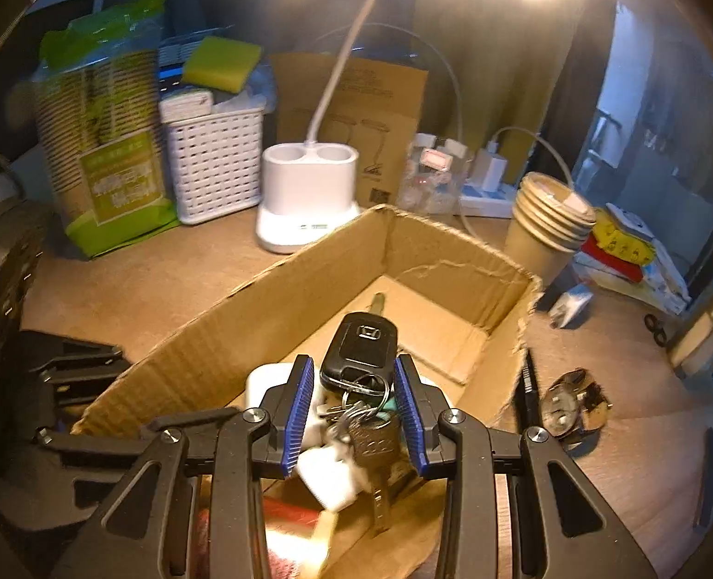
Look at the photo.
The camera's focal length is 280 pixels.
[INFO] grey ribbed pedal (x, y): not in frame
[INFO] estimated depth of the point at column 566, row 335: 224 mm
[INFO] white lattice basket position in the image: column 214, row 161
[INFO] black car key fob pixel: column 359, row 350
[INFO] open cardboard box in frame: yep
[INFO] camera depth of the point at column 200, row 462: 61 mm
